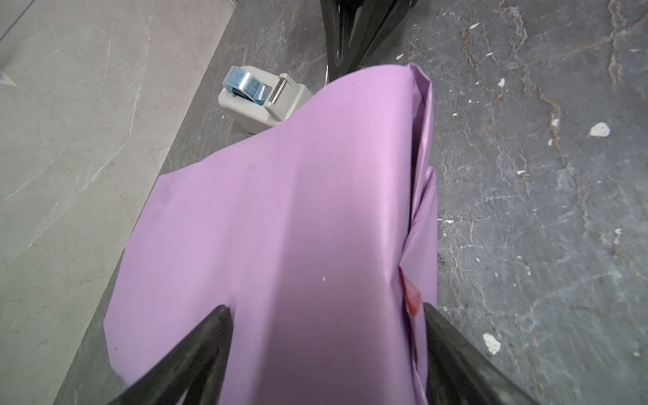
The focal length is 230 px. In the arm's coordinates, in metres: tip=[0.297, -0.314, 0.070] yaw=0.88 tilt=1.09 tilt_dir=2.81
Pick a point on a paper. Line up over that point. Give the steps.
Paper: at (298, 210)
Spot straight below the gripper: (322, 323)
Gap right in the image ~ 0.005 m, after correcting for the viewing angle (in raw pixels, the point is left of the landing spot)
Gap up in the image ~ 0.038 m
Image right, in the arm's axes = (cos(yaw), sin(yaw)) = (cos(0.88), sin(0.88)) = (0.637, 0.771)
Image up, in the arm's axes = (-sin(yaw), cos(yaw)) = (-0.771, 0.637)
Move = gap right * image right + gap up * image up = 0.005 * (0.637, 0.771) + 0.038 * (-0.771, 0.637) = (-0.026, 0.028) m
Goal = tip + move = (0.297, -0.314) + (-0.026, 0.028) = (0.271, -0.286) m
Distance to move = sqrt((-0.026)**2 + 0.028**2) = 0.038 m
Lined up before moving (within 0.02 m)? 0.038 >= 0.02, so no
